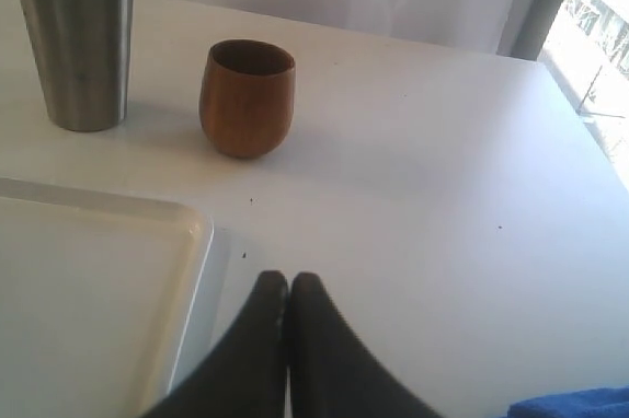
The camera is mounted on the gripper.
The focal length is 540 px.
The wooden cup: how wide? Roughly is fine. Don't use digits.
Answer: Seven centimetres.
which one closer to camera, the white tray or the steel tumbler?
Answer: The white tray.
